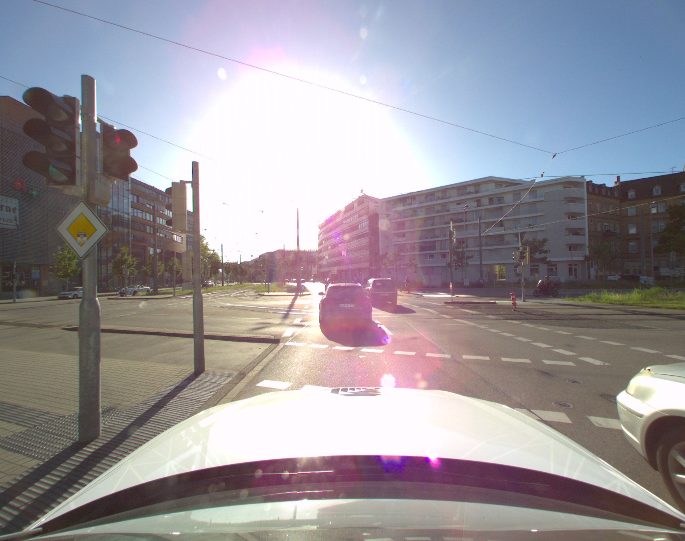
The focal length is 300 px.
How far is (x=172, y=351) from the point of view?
6.95 meters

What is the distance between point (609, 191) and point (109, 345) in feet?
256

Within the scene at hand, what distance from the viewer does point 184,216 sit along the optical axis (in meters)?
5.22

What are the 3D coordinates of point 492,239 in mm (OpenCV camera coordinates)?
(31153, -6266, 61050)

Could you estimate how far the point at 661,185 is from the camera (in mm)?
56991

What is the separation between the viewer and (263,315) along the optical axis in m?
14.4

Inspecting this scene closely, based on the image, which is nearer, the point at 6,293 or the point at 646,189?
the point at 6,293

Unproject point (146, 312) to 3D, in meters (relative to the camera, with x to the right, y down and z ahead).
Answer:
(-11.59, 2.44, 18.13)

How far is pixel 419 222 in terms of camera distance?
69.9 m

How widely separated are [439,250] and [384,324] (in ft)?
199

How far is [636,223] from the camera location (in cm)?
5723

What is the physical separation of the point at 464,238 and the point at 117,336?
211 ft

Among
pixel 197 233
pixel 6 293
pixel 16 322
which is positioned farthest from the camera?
pixel 6 293

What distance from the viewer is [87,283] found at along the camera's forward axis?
56.3 m

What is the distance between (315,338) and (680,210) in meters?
61.3

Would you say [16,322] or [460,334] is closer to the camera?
[460,334]

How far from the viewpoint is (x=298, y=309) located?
16917mm

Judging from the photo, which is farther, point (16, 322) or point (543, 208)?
point (543, 208)

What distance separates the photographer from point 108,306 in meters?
23.7

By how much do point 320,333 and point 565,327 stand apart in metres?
7.80

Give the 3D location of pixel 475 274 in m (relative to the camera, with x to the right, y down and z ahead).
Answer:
(28.26, 0.81, 62.44)

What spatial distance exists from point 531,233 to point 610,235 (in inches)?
566

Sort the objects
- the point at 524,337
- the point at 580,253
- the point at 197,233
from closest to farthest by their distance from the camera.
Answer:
the point at 197,233 < the point at 524,337 < the point at 580,253
